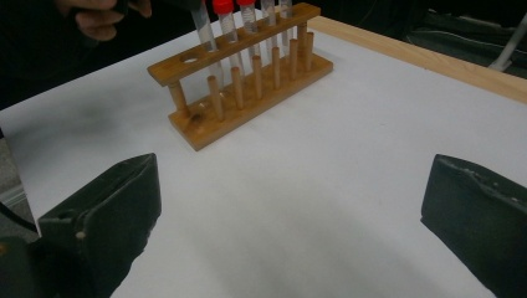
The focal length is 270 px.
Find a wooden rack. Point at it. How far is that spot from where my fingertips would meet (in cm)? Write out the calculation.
Where the fingertips would meet: pixel (284, 164), depth ≈ 11.2 cm
Wooden rack: pixel (205, 119), depth ≈ 33.1 cm
Forward = object depth − fingertip depth = 33.1 − 11.2 = 21.9 cm
Right of the fingertips ≈ -7.9 cm
Down from the fingertips ≈ -4.2 cm
Straight-line distance = √(forward² + right² + down²) = √(21.9² + (-7.9)² + (-4.2)²) = 23.7 cm
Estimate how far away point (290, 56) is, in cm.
35.0
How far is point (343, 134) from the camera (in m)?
0.319
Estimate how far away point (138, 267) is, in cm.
22.9
